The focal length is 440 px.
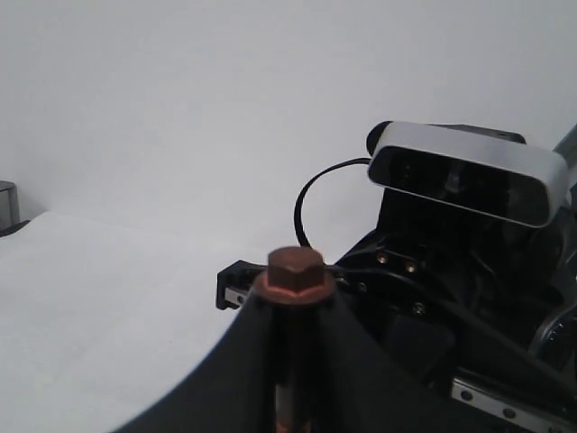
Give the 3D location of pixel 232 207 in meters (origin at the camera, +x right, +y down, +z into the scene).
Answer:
(-0.092, 0.017, 0.716)

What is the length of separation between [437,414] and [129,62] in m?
0.720

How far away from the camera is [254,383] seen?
7.3cm

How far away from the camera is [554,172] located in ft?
0.552

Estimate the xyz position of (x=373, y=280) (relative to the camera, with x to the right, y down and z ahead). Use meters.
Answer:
(0.034, 0.033, 0.178)

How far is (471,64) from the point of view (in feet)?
1.841

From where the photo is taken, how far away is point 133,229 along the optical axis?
774mm

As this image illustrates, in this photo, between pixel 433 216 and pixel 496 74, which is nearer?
pixel 433 216

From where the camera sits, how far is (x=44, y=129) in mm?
767

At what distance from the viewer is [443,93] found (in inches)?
22.87

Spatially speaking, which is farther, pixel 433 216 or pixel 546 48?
pixel 546 48

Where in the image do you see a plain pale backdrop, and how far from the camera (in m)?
[225,90], 0.660 m

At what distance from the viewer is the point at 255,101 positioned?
65.3 cm

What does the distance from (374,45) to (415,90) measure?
80 millimetres

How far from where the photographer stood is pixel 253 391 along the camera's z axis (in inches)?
2.77

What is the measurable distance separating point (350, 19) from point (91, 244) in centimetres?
51.0

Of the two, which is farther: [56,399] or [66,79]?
[66,79]

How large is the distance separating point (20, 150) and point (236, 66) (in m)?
0.439
